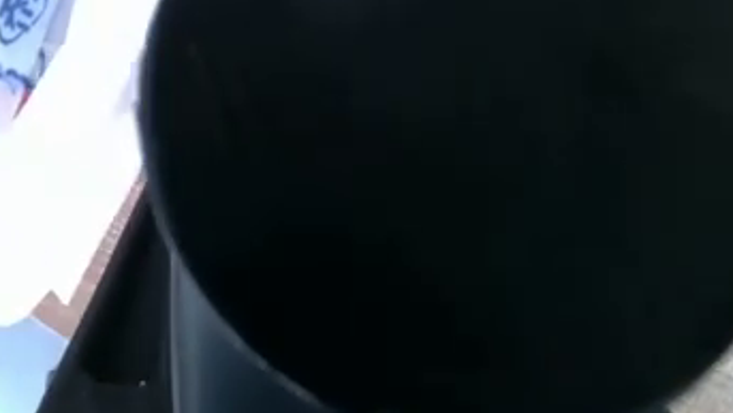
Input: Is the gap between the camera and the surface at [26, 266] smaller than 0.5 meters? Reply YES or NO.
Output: YES
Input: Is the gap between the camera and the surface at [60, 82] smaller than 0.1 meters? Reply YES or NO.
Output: NO
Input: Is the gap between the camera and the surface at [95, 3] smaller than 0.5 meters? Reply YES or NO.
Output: YES
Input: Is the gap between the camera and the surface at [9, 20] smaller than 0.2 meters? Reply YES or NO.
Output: NO
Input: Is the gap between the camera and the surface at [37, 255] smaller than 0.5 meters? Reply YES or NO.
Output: YES
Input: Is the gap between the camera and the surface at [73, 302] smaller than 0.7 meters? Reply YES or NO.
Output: YES
